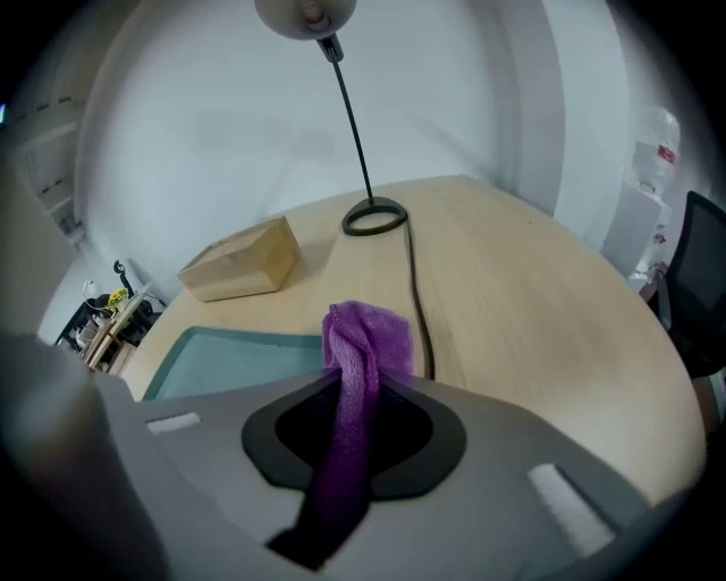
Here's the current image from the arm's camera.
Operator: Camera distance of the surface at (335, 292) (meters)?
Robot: The camera is 0.220 m from the surface at (335, 292).
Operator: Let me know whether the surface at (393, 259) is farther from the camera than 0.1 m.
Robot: yes
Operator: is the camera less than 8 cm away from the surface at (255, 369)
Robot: no
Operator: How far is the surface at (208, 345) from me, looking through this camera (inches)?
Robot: About 7.5 in.
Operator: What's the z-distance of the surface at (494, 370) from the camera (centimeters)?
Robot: The depth is 10.6 cm.
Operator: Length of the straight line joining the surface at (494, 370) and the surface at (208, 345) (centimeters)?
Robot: Approximately 33.6 cm.
